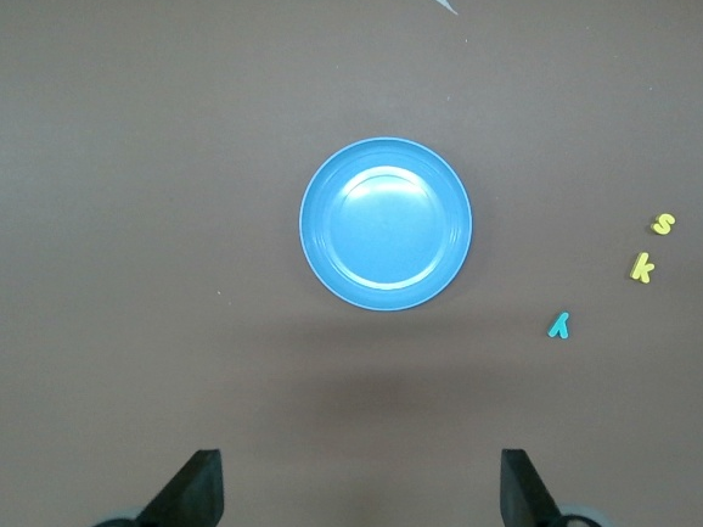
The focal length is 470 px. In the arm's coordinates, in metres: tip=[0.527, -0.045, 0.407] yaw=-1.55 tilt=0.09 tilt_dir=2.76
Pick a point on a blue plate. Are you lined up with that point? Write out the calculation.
Blue plate: at (384, 212)
Where the gripper would land: (396, 274)
Offset right in the picture ≈ -0.011 m
Offset up in the picture ≈ 0.073 m
Picture right, in the arm's axes = (cos(yaw), sin(yaw)) = (cos(-1.55), sin(-1.55)) = (0.021, -1.000)
Picture up, in the arm's axes = (-sin(yaw), cos(yaw)) = (1.000, 0.021)
Move = offset right * picture right + offset up * picture up = -0.011 * (0.021, -1.000) + 0.073 * (1.000, 0.021) = (0.073, 0.013) m
Target = tip + move = (0.527, -0.045) + (0.073, 0.013) = (0.600, -0.032) m
Distance to move = sqrt(0.073^2 + 0.013^2) = 0.074 m
Lined up (within 0.02 m)? 0.074 >= 0.02, so no
